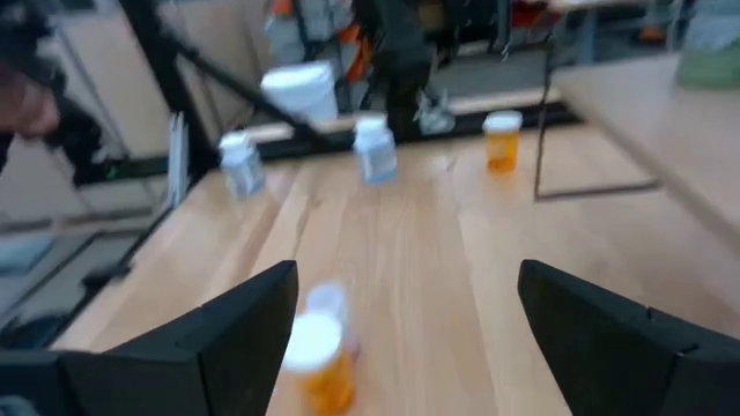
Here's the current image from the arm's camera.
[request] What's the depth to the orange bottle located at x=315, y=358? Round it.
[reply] 23 cm
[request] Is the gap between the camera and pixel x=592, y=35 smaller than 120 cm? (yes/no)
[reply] no
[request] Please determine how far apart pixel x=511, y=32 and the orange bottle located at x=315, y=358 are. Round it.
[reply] 404 cm
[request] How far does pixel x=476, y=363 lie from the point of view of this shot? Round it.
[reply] 28 cm
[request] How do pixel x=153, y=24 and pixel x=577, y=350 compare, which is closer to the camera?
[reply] pixel x=577, y=350
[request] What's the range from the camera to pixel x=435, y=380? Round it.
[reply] 27 cm
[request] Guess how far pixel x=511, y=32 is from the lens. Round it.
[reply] 358 cm
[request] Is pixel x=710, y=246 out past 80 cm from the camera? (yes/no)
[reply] no
